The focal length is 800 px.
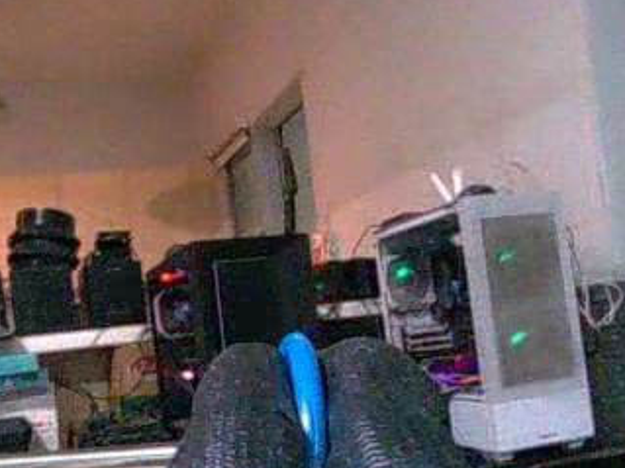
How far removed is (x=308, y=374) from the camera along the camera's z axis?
8.2cm

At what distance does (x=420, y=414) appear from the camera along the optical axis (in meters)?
0.076

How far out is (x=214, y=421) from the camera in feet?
0.237

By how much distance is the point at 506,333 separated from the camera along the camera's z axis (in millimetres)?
1221
